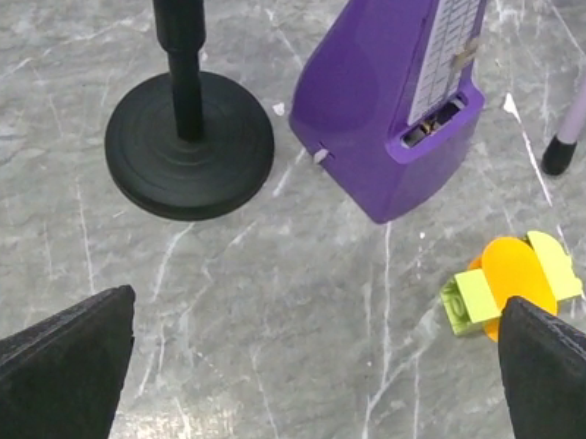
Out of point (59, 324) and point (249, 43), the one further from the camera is point (249, 43).
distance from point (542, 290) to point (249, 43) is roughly 10.7in
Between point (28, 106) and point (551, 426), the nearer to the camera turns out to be point (551, 426).
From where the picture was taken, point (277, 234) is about 16.3in away.
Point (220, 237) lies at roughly 16.1in from the camera.
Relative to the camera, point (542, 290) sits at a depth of 14.9in.
